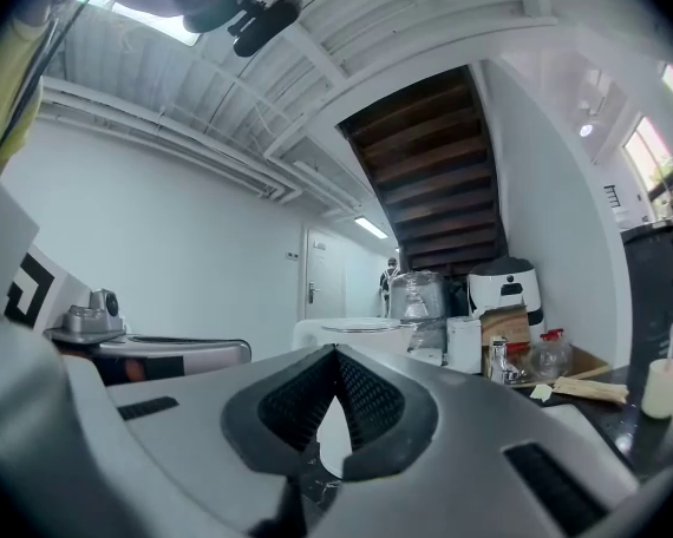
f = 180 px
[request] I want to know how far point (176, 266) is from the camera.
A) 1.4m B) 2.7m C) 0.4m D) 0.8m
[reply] A)
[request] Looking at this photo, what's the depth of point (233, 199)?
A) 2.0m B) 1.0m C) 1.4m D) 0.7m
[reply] A)
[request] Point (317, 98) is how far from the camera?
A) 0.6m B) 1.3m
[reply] B)
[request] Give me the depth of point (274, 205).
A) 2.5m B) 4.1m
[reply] A)
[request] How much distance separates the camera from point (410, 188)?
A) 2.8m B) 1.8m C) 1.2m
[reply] B)
